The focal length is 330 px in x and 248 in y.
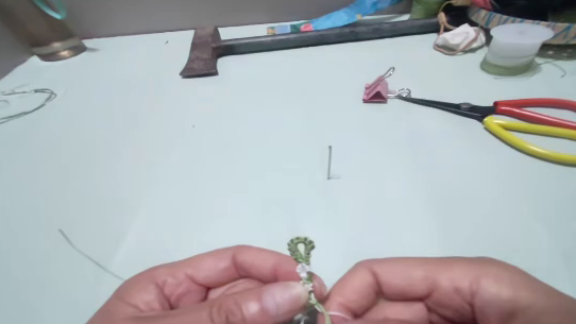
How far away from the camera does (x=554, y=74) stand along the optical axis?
308 millimetres

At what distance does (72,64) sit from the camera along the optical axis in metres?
0.442

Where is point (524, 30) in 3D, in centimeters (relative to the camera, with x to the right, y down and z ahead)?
(20.7, -15.2, 29.0)

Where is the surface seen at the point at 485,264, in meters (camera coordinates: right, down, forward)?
(0.072, 0.049, 0.116)

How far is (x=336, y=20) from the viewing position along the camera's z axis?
1.415 feet

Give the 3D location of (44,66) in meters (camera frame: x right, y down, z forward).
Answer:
(-0.310, -0.162, 0.447)

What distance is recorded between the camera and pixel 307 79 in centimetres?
34.7

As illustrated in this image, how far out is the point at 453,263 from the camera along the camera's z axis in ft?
0.394

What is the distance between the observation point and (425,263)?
12.3 centimetres

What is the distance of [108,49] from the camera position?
473mm

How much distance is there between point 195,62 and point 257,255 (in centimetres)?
32.8

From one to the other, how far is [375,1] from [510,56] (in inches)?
7.74

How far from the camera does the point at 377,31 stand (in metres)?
0.394

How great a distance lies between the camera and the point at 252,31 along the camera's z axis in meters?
0.461
